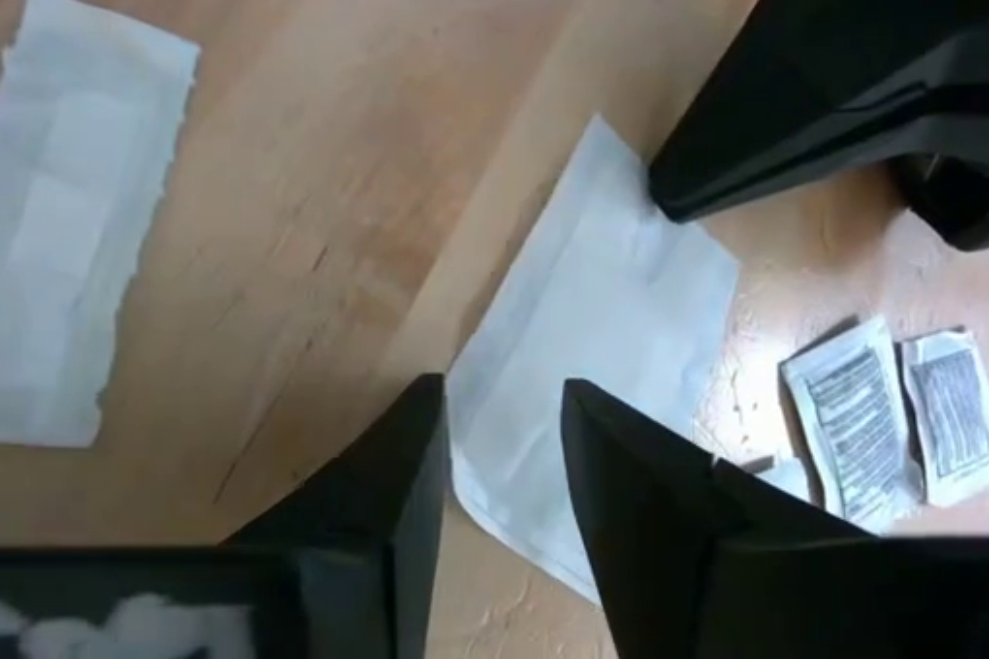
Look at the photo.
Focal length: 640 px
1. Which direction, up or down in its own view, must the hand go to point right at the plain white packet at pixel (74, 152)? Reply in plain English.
In the wrist camera image, pointing straight at the plain white packet at pixel (74, 152) requires the gripper to move up.
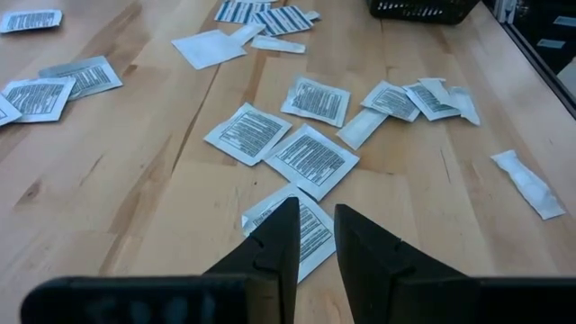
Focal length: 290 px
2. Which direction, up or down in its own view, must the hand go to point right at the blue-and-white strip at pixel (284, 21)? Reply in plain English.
In the wrist camera image, pointing straight at the blue-and-white strip at pixel (284, 21) requires the gripper to move up.
